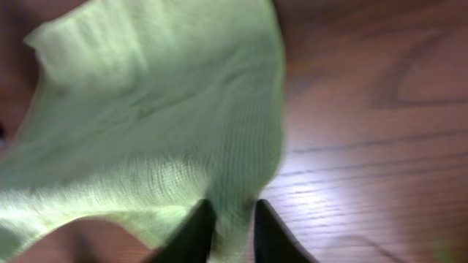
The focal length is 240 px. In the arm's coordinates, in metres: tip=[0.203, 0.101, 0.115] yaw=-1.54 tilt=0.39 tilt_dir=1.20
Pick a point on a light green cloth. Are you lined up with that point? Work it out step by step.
Light green cloth: pixel (150, 135)
Spot straight below the gripper: (283, 132)
Gap right in the image ≈ -0.111 m
Gap up in the image ≈ -0.004 m
Image right, in the arm's axes = (cos(yaw), sin(yaw)) = (cos(-1.54), sin(-1.54)) = (0.031, -1.000)
Image up, in the arm's axes = (-sin(yaw), cos(yaw)) = (1.000, 0.031)
Move = gap right · image right + gap up · image up = -0.111 · (0.031, -1.000) + (-0.004) · (1.000, 0.031) = (-0.007, 0.111) m
Target = tip + move = (0.203, 0.101) + (-0.007, 0.111) = (0.196, 0.212) m
Length of the move = √((-0.007)² + 0.111²) = 0.111 m
Lined up (within 0.02 m)? 0.111 ≥ 0.02, so no
